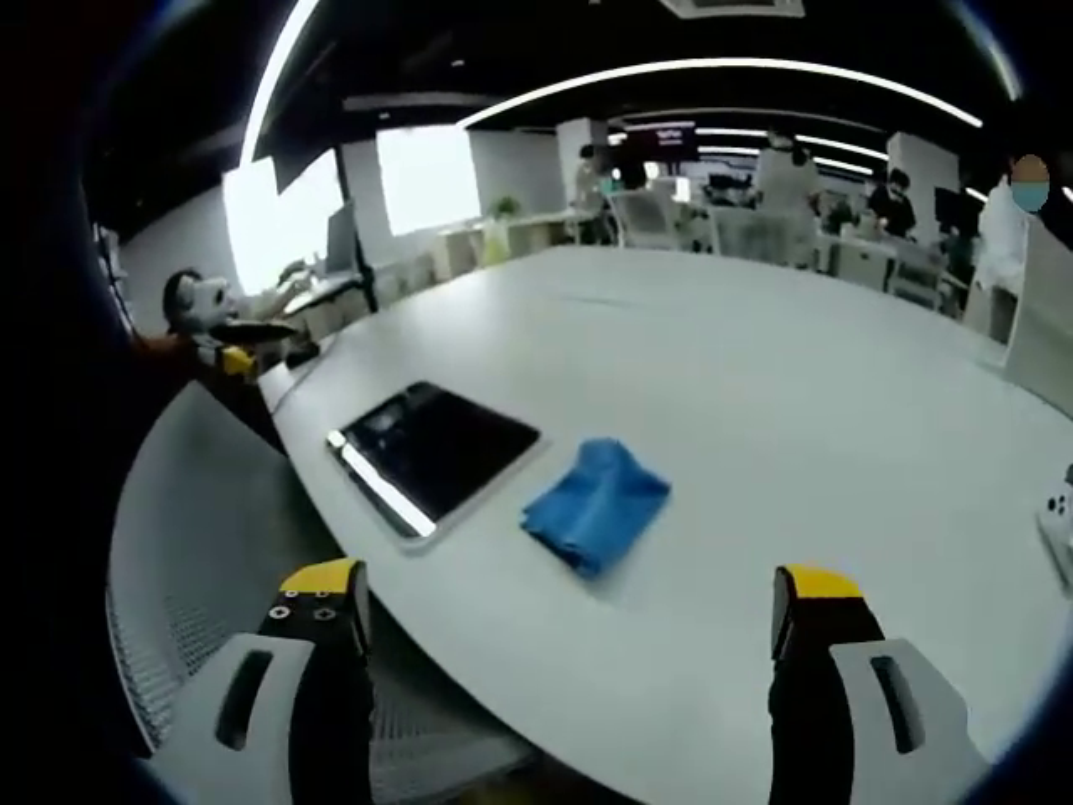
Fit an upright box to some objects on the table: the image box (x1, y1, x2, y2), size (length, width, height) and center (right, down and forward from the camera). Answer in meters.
- blue cloth: [521, 439, 671, 579]; [0.098, 0.074, 0.028]; [0.040, 0.071, 0.236] m

